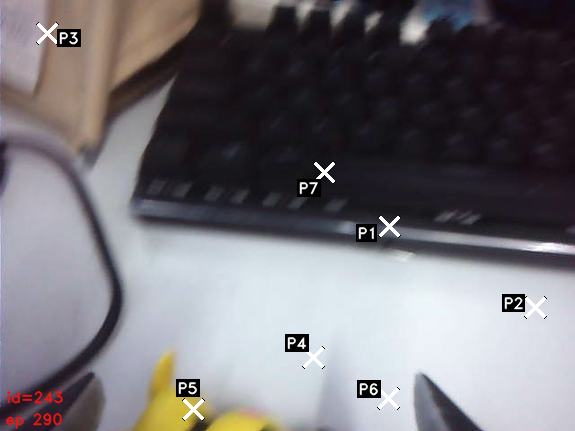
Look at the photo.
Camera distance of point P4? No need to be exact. around 15 cm
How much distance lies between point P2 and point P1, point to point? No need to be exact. around 7 cm
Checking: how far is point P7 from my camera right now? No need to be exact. around 16 cm
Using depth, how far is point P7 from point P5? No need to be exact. around 9 cm
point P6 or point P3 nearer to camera point P6
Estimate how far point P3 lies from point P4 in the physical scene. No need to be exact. around 17 cm
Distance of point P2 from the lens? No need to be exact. around 17 cm
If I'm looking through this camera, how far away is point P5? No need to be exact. around 13 cm
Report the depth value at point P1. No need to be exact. around 16 cm
